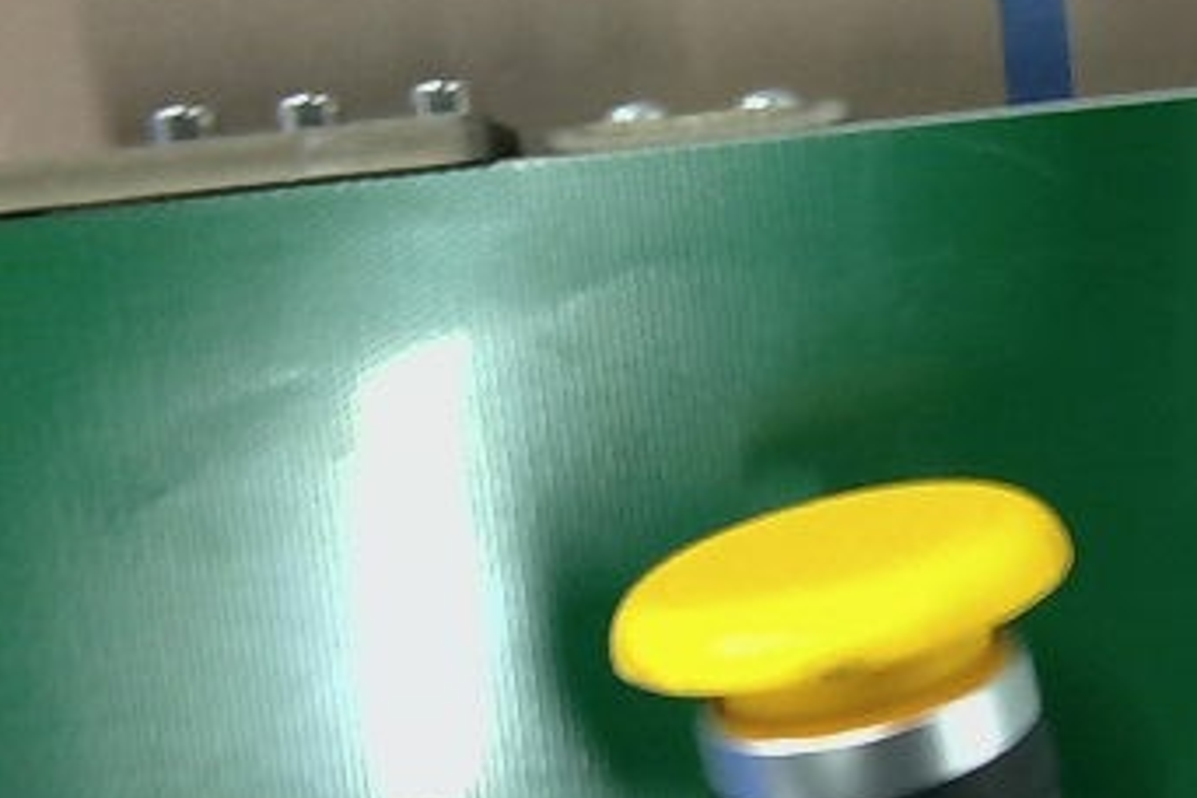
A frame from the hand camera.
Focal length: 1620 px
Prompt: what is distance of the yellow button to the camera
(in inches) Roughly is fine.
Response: 6 inches

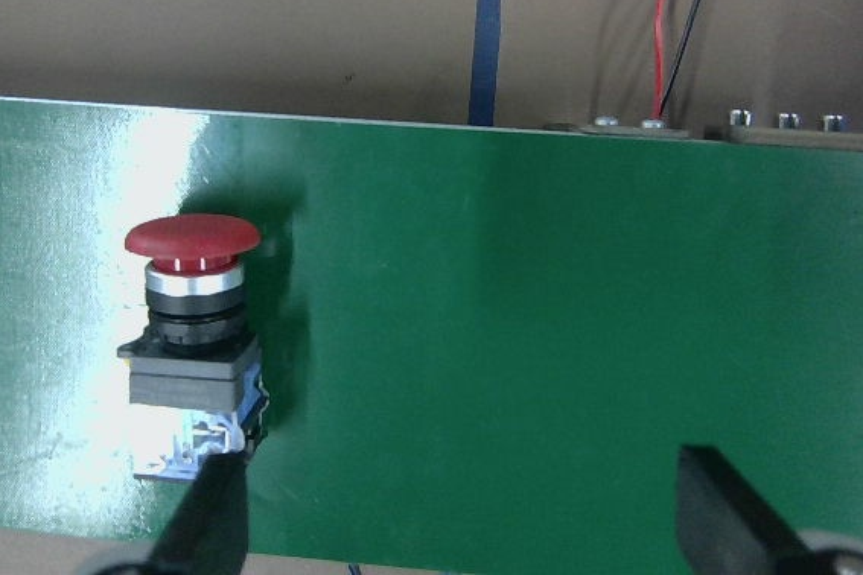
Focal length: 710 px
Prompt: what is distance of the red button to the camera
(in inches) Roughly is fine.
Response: 8 inches

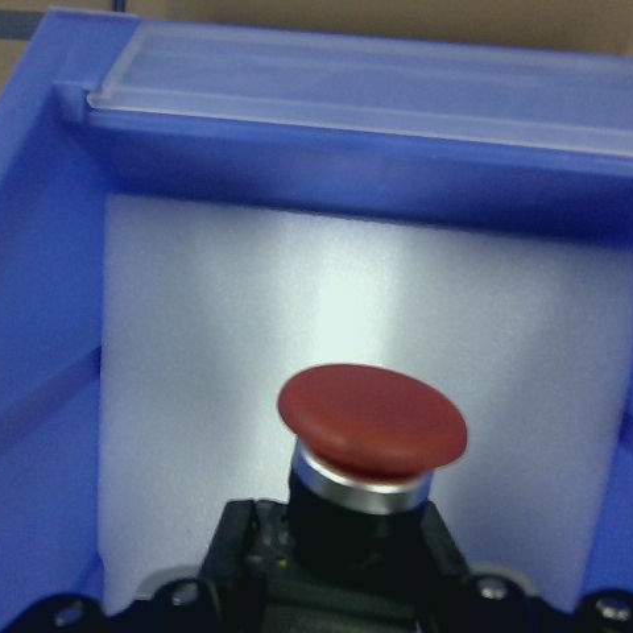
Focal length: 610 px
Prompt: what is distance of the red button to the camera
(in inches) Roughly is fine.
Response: 5 inches

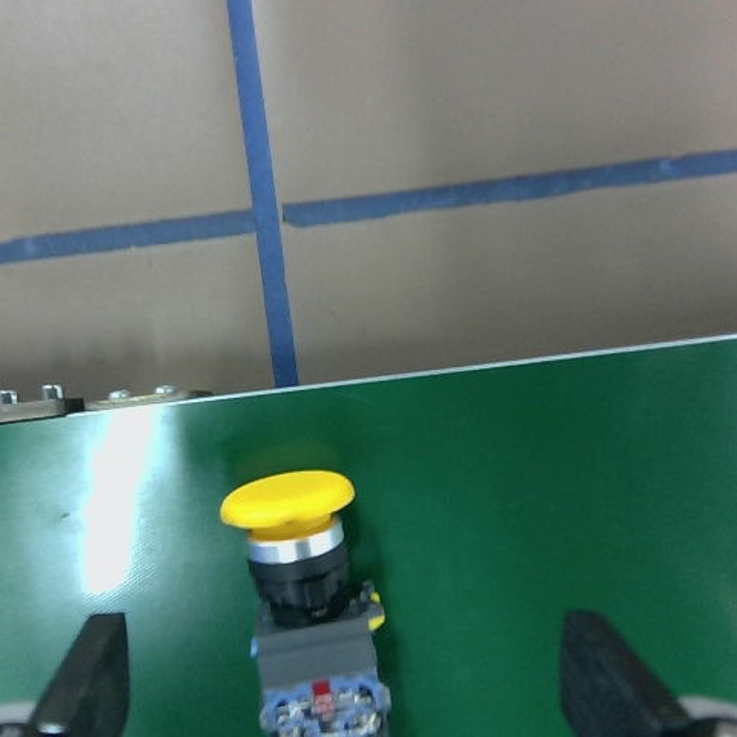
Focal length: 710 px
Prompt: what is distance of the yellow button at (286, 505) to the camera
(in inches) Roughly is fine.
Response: 8 inches

